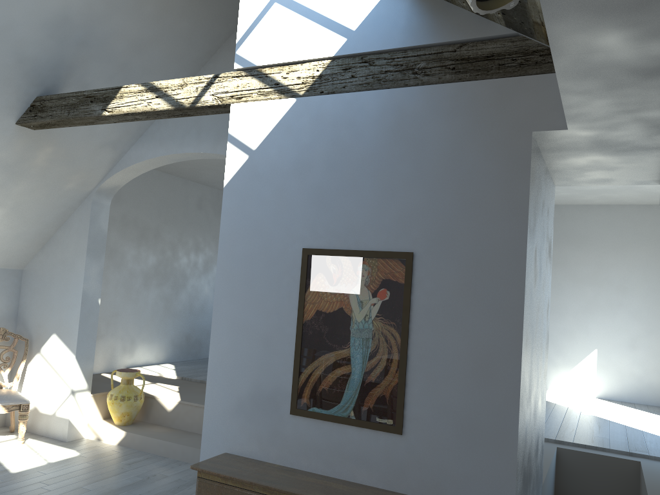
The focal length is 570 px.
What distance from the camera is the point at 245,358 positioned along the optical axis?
12.4ft

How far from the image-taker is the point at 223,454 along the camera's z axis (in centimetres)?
373

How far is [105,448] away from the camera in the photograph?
6.01 meters

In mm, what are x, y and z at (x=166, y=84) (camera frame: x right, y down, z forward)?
(-1241, -1236, 4340)

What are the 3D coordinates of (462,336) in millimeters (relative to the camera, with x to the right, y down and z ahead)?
(735, 496, 3173)

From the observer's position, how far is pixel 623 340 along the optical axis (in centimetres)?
850

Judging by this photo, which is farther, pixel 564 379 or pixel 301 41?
pixel 564 379

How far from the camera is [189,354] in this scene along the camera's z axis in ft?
31.1

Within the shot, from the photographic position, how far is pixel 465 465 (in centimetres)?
310

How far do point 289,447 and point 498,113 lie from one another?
236 cm

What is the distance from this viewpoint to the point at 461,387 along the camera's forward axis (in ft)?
10.3

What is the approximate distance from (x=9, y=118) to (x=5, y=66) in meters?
0.56

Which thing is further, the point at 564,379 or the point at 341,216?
the point at 564,379

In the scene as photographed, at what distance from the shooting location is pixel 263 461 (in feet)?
11.9

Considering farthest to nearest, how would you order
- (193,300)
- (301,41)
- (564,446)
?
(193,300) → (564,446) → (301,41)

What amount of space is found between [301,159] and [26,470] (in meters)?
3.94

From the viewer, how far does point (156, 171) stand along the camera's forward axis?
866cm

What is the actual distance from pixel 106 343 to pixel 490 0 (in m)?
7.53

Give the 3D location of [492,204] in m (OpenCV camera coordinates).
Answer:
(0.90, -0.24, 3.17)

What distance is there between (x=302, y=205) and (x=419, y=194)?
2.57 feet

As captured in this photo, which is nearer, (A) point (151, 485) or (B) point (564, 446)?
(A) point (151, 485)

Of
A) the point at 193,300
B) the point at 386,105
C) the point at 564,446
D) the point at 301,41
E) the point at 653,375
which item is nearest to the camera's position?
the point at 386,105

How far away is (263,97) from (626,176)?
2591mm
